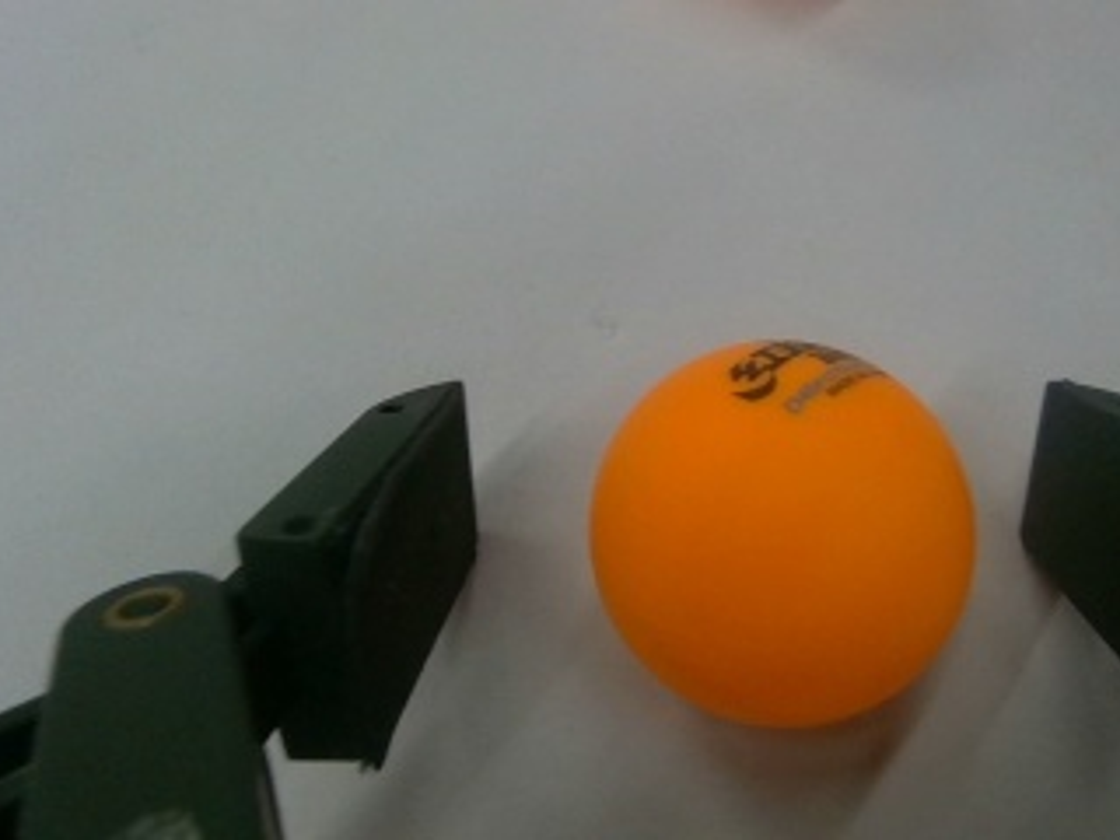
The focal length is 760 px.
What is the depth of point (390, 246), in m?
0.13
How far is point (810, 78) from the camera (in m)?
0.14
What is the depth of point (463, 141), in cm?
13.7
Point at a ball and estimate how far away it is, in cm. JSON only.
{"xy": [785, 533], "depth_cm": 6.6}
